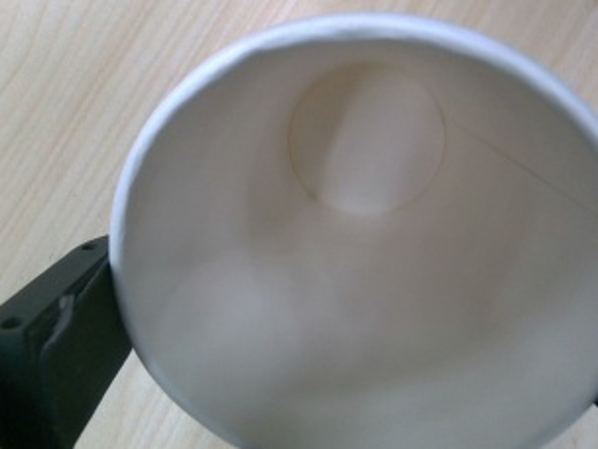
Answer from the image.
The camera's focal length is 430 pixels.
**What depth does the camera see point (x=549, y=62) at in m? No need to be exact. Return JSON.**
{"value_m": 0.19}

**Find the depth of point (x=2, y=67). In m, please. No need to be exact. Return JSON.**
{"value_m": 0.20}

**So how far away from us is point (x=69, y=412) in this picture in m? No need to be exact. Return JSON.**
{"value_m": 0.07}

**Would you say point (x=357, y=428) is behind point (x=126, y=101), depth-wise, from the camera's view? Return JSON.**
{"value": false}

**Has point (x=323, y=424) got more than 0.069 meters of space between it and the camera? Return JSON.**
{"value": true}

